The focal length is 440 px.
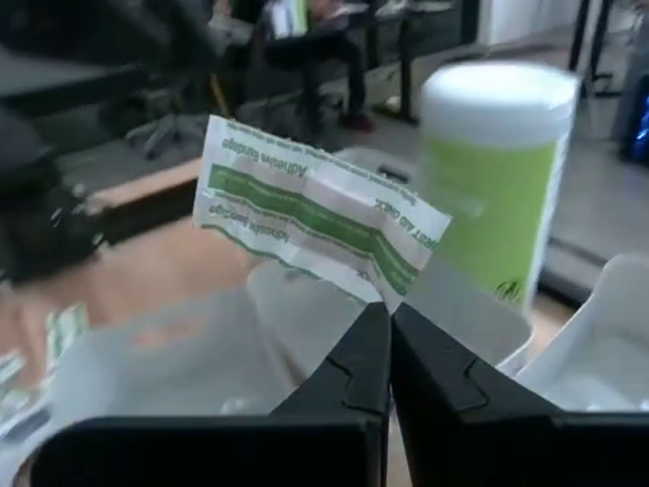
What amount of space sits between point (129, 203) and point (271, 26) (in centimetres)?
182.2

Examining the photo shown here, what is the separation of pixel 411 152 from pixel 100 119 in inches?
89.65

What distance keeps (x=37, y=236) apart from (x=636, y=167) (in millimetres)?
2872

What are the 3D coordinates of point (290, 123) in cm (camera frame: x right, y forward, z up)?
(-17.2, 225.7, 61.2)

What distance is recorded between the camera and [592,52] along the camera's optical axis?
9.753ft

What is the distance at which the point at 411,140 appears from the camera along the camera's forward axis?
9.850 ft

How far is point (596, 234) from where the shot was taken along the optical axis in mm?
1908

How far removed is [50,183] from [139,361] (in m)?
0.297

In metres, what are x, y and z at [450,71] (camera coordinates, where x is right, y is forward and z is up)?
(0.097, 0.329, 0.132)

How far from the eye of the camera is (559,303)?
403 mm

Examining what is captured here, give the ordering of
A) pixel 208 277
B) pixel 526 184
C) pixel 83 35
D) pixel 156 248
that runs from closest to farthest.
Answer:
pixel 83 35 → pixel 526 184 → pixel 208 277 → pixel 156 248

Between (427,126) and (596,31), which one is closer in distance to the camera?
(427,126)

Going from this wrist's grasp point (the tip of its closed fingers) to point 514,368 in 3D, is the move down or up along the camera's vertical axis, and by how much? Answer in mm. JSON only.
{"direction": "down", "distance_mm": 61}

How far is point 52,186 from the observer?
534mm

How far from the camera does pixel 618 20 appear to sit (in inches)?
128.29

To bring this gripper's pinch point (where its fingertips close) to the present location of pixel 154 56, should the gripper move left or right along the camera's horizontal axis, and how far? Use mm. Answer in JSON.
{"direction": "left", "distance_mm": 86}

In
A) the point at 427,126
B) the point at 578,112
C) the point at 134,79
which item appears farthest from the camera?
the point at 578,112

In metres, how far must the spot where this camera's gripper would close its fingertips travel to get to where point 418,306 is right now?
0.301

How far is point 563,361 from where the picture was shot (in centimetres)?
33.3

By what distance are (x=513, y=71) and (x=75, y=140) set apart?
11.687ft

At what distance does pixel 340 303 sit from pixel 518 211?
7.71 inches

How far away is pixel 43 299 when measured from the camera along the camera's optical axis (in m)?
0.499

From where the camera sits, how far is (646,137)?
2313mm

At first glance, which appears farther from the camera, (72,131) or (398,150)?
(72,131)

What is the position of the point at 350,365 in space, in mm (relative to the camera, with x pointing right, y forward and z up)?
(4, 71, -20)

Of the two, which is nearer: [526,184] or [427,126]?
[526,184]

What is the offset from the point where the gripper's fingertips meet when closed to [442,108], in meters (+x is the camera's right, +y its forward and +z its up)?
(0.064, 0.186, 0.110)
